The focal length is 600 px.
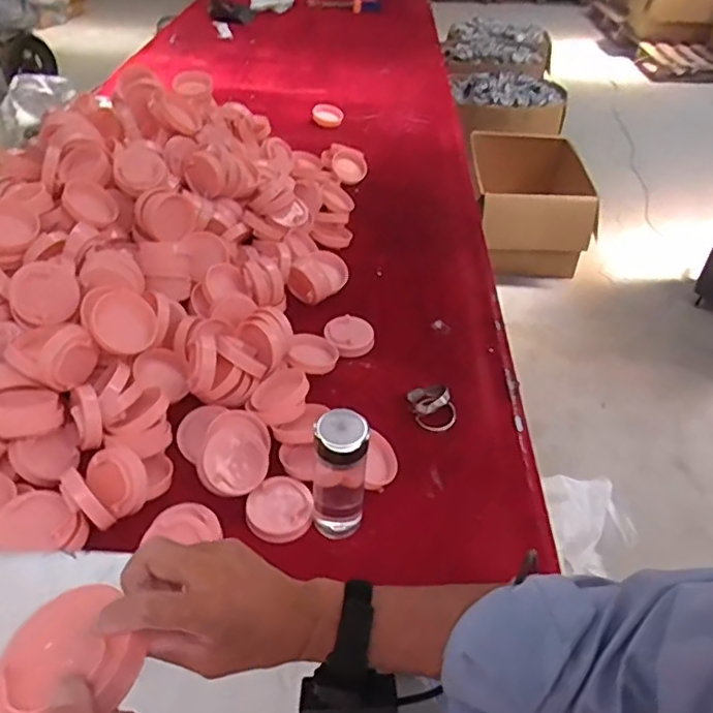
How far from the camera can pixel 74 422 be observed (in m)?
0.901

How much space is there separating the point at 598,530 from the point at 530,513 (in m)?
0.876

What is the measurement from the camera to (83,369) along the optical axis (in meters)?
0.896

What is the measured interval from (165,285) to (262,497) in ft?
1.541

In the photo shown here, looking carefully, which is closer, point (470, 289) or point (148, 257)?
point (148, 257)

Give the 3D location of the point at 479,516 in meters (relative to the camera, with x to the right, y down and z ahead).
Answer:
(0.187, 0.242, 0.905)

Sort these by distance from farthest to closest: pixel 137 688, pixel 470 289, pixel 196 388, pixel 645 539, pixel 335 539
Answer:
pixel 645 539
pixel 470 289
pixel 196 388
pixel 335 539
pixel 137 688

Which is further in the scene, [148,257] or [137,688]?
[148,257]

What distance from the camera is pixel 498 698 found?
1.278 ft

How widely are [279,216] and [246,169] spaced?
0.130m

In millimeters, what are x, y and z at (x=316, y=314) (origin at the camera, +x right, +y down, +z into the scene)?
(-85, -90, 1279)

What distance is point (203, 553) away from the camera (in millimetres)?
395

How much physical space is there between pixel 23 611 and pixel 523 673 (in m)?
0.524

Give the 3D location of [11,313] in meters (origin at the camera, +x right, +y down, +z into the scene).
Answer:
(-0.539, -0.067, 0.932)

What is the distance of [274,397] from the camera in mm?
989

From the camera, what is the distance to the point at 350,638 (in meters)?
0.410

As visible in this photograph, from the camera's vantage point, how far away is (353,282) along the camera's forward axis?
1360mm

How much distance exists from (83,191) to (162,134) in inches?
11.69

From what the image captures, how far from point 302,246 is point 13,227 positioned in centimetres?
56.6

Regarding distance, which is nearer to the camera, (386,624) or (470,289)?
(386,624)

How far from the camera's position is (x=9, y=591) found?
0.632 meters

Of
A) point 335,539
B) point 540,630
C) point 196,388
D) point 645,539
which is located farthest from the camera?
point 645,539

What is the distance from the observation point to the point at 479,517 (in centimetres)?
90.3
